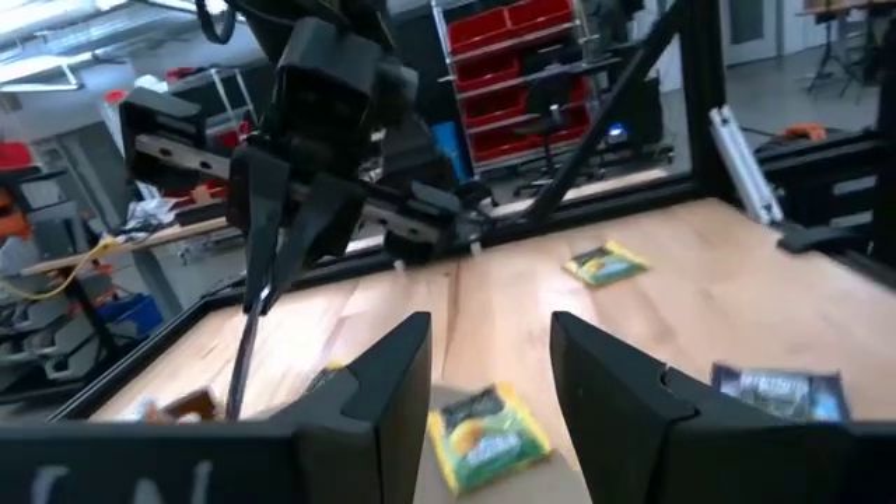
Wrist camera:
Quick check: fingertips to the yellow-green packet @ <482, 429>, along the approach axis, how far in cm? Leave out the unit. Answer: 13.9
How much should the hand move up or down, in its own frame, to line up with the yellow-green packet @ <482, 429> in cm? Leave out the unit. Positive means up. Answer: -14.9
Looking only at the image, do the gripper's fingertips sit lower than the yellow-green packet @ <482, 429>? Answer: no
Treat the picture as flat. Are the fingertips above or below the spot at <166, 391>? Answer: above
